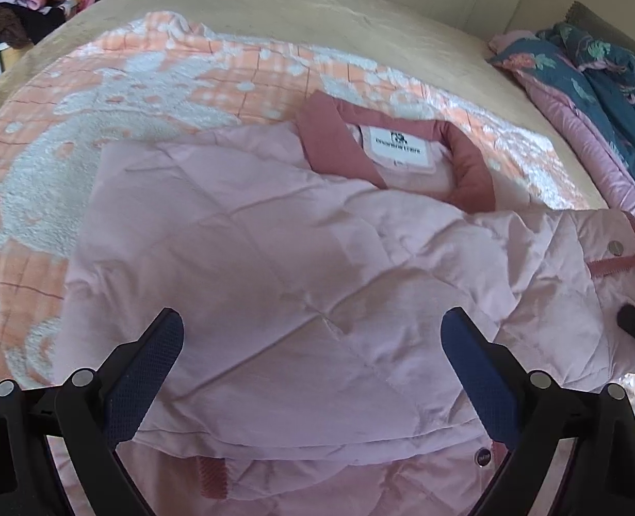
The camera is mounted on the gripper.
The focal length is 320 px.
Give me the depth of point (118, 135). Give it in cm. 26.1 cm
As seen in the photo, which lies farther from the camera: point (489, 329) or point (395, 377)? point (489, 329)
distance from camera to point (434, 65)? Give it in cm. 64.6 cm
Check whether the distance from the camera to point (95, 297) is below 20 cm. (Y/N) Y
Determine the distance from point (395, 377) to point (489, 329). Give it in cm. 7.5 cm
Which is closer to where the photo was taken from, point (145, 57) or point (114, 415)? point (114, 415)
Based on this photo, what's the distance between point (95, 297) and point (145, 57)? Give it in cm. 39.9 cm
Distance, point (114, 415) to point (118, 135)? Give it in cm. 30.2 cm
